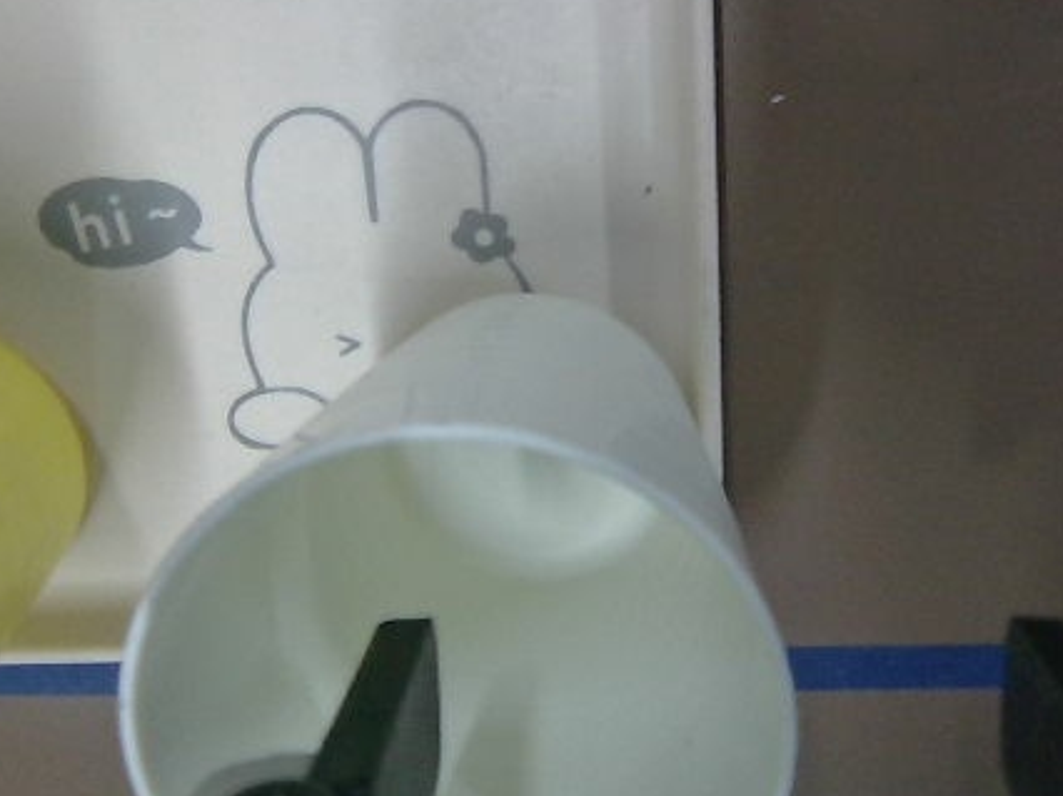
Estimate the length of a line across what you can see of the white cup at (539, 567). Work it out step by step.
Actual size ≈ 6.5 cm
Endpoints: (160, 567), (747, 567)
Size in pixels = 747 - 160 = 587 px
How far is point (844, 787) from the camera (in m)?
0.233
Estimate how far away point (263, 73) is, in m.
0.195
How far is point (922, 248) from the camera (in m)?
0.203
